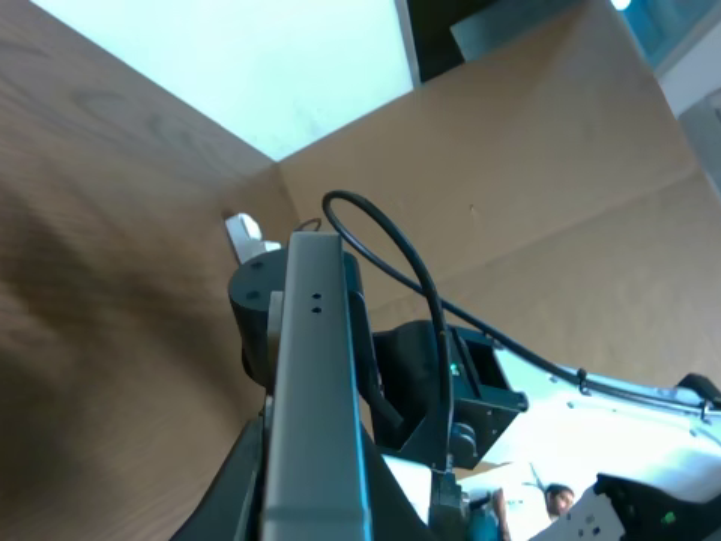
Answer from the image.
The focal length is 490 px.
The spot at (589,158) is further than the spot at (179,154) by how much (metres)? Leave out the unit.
0.318
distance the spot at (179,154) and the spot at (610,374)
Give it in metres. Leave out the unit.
0.843
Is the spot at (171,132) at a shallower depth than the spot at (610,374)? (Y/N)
Y.
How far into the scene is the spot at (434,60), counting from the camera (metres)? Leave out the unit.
1.047
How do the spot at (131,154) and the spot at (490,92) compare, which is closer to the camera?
spot at (131,154)
